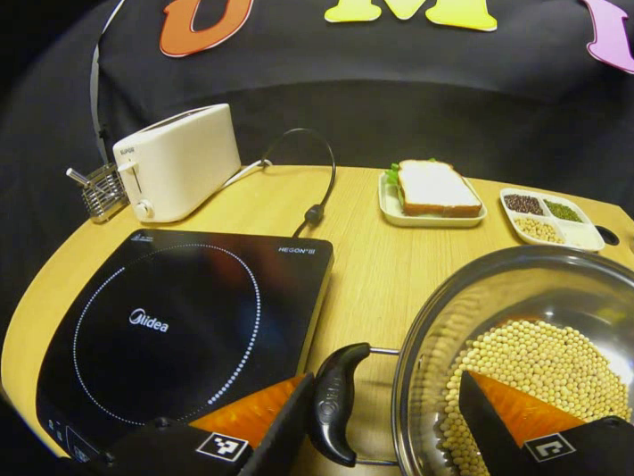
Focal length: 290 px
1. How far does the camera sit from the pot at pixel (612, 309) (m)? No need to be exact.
0.13
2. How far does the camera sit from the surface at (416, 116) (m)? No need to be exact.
0.47
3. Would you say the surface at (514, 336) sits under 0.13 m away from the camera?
No
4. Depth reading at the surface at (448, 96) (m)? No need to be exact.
0.43
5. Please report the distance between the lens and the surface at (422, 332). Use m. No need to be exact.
0.13
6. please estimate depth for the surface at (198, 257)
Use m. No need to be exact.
0.25
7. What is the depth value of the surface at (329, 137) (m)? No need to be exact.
0.54
